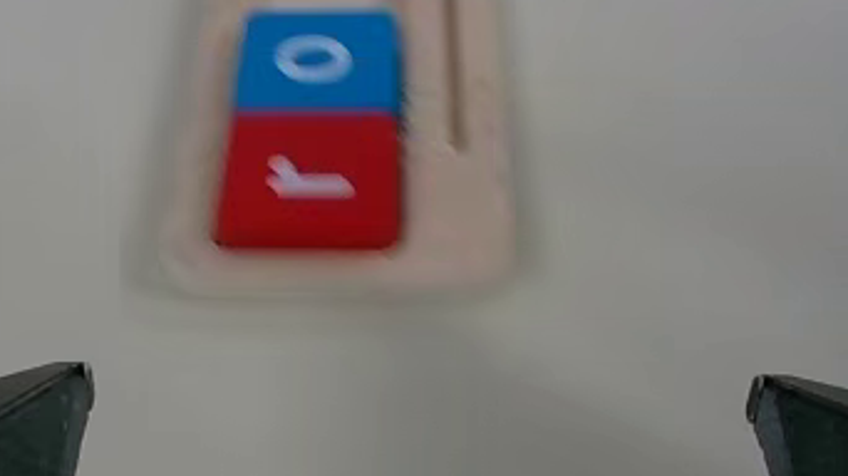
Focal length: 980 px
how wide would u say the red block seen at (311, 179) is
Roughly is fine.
About 32 mm.
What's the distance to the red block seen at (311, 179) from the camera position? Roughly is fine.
About 176 mm.
